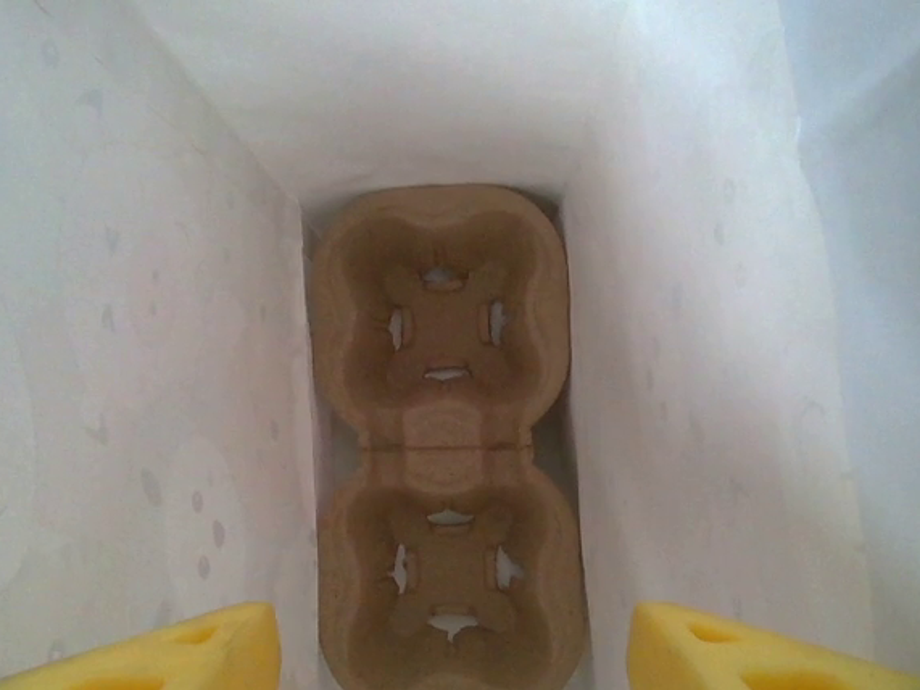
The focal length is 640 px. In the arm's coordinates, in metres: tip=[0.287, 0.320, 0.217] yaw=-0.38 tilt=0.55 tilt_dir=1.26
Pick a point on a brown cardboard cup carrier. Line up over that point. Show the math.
Brown cardboard cup carrier: pixel (447, 532)
Where the gripper would land: (468, 514)
Gap right in the image ≈ -0.010 m
Gap up in the image ≈ -0.009 m
Image right, in the arm's axes = (cos(yaw), sin(yaw)) = (cos(-0.38), sin(-0.38)) = (0.929, -0.371)
Image up, in the arm's axes = (-sin(yaw), cos(yaw)) = (0.371, 0.929)
Move = gap right · image right + gap up · image up = -0.010 · (0.929, -0.371) + (-0.009) · (0.371, 0.929) = (-0.013, -0.005) m
New position = tip + move = (0.287, 0.320) + (-0.013, -0.005) = (0.274, 0.315) m
Length of the move = √((-0.013)² + (-0.005)²) = 0.014 m
Lined up before moving (within 0.02 m)? 0.014 < 0.02, so yes
